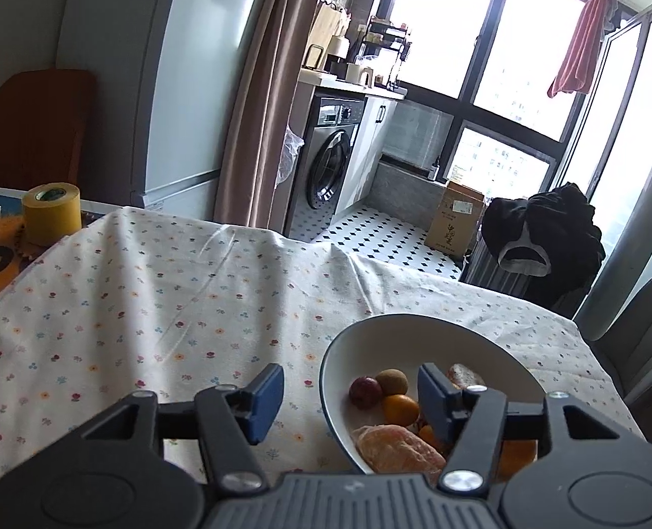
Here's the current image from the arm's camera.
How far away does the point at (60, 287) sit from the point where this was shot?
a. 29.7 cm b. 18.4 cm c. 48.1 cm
a
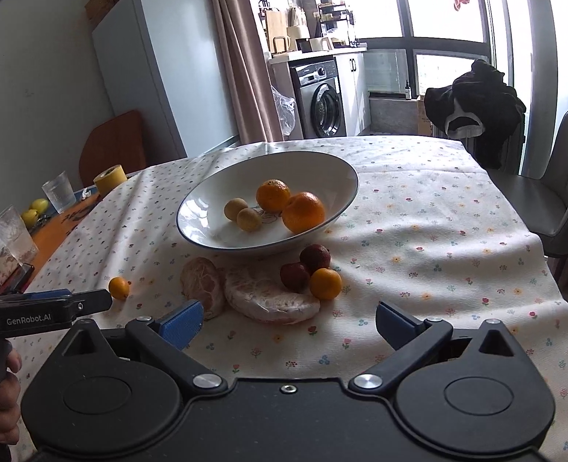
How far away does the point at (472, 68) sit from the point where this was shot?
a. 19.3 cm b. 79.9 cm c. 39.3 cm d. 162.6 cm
b
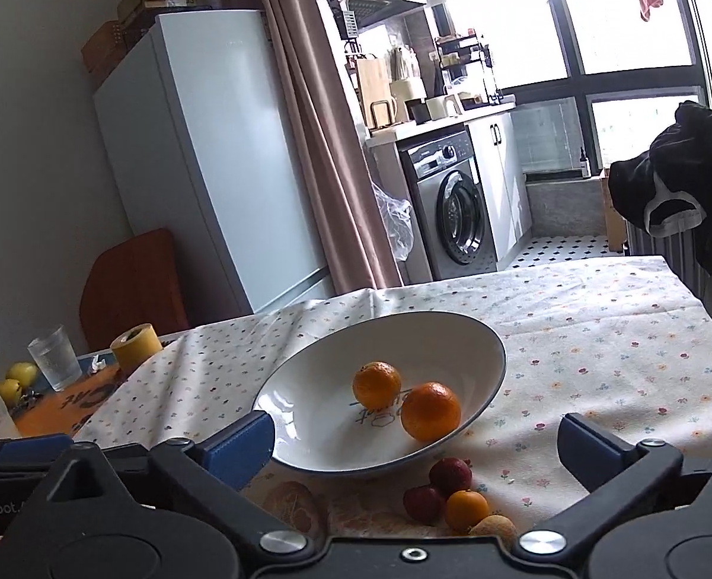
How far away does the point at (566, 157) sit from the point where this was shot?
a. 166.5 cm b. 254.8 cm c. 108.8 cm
b
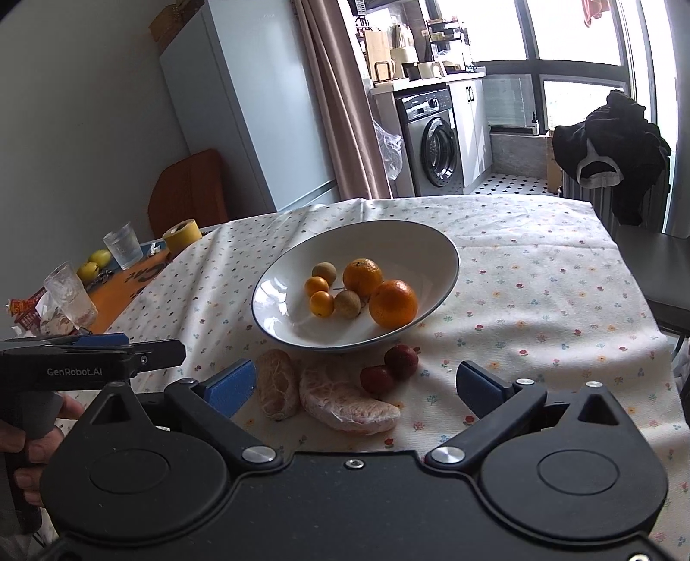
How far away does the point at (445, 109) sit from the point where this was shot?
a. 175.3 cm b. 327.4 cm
a
